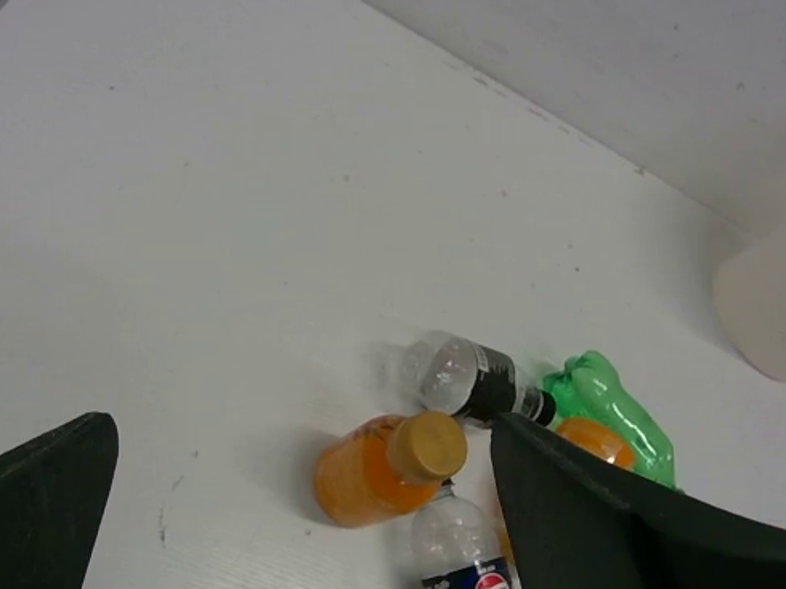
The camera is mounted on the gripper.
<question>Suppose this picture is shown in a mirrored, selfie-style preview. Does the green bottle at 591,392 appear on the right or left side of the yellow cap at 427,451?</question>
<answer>left</answer>
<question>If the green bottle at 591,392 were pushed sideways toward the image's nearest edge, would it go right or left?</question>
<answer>right</answer>
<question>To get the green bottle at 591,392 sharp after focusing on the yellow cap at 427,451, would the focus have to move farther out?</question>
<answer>yes</answer>
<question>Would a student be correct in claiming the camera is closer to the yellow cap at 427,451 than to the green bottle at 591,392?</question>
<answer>yes</answer>
